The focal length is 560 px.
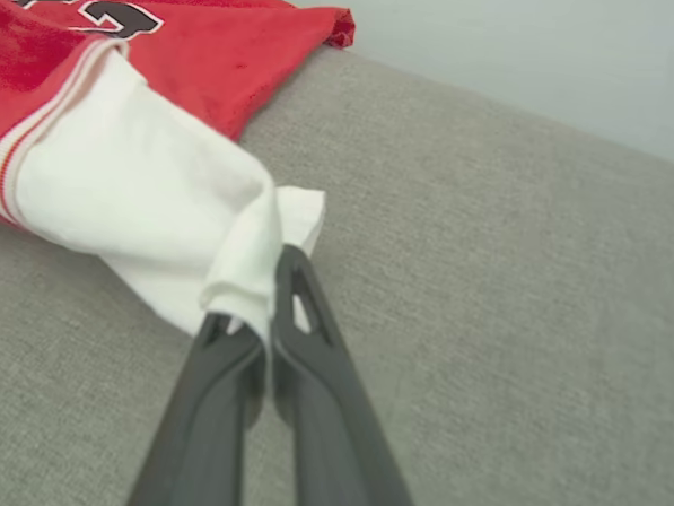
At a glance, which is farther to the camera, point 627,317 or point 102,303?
point 627,317

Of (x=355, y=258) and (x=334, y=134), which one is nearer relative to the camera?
(x=355, y=258)

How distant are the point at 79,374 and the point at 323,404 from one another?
13.9 cm

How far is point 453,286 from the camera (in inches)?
9.45

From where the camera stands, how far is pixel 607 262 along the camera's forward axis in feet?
0.89

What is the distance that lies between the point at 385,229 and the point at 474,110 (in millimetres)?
144

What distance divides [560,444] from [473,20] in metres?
0.39

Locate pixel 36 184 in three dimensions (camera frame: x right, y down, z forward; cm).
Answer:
(-8.4, -1.9, 14.4)

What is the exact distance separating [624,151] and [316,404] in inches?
13.47

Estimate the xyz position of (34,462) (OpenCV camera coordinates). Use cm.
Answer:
(-9.3, 6.5, 16.1)

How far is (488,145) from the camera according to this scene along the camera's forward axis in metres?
0.32

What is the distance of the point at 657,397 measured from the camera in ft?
0.75

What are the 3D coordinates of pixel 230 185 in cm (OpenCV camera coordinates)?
(-2.5, -1.6, 12.9)

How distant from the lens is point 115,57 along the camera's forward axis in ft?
0.50

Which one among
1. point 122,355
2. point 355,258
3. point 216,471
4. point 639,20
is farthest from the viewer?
point 639,20

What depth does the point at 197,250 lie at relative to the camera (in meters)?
0.13

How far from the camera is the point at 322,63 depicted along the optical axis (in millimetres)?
350

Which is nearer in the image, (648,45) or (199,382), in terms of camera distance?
(199,382)

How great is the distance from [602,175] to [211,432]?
0.31 m

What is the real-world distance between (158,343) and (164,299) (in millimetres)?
65

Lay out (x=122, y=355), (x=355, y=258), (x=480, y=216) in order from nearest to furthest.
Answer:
(x=122, y=355), (x=355, y=258), (x=480, y=216)

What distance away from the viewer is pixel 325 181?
266mm

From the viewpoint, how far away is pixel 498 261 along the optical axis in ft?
0.84
